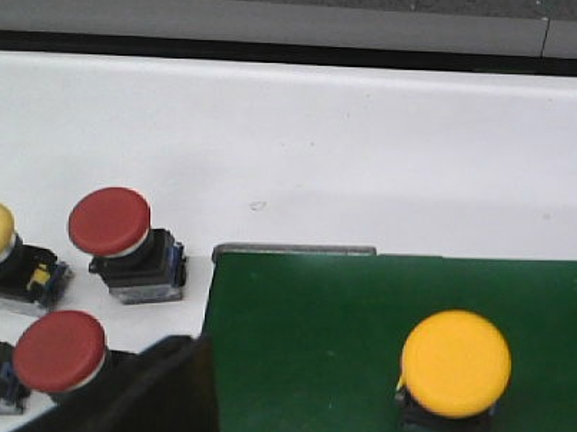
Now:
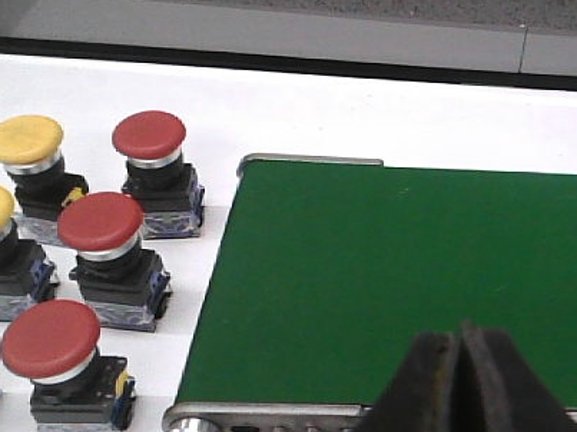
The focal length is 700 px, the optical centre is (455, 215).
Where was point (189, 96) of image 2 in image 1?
[161, 104]
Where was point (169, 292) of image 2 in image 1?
hidden
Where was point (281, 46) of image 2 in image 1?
[264, 35]
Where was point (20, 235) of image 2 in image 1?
out of view
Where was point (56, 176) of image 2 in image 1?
[16, 260]
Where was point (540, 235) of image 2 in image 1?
[550, 353]
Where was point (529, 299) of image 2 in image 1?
out of view
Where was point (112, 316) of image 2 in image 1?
hidden
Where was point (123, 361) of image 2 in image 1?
out of view
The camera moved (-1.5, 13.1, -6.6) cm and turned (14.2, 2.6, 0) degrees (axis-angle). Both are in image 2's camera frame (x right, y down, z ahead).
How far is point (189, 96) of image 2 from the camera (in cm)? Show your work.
Same point in image 1: (161, 104)
Lens distortion: small
With the camera's turn undone = (161, 104) rotated by (-14.2, -2.6, 0) degrees = (125, 278)
Parallax in y = 278 - 96 = 182 px
Pixels from centre = 278 - 215 = 63 px
Depth = (focal length * move down - pixels from centre * move ahead) / parallax = (700 * 13.1 - 63 * (-6.6)) / 182 = (9170 - (-415.8)) / 182 = 9585.8 / 182 = 52.7 cm
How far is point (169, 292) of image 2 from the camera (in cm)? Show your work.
Same point in image 1: hidden, so can't triangulate
Depth ≈ 40.5 cm
